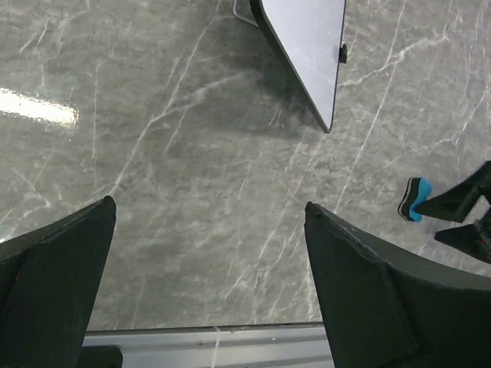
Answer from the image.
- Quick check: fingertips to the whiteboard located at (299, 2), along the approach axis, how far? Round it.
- around 17 centimeters
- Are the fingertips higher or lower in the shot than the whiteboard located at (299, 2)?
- lower
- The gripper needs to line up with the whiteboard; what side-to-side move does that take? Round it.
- right by 6 centimeters
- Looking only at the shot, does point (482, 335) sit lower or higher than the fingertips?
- lower
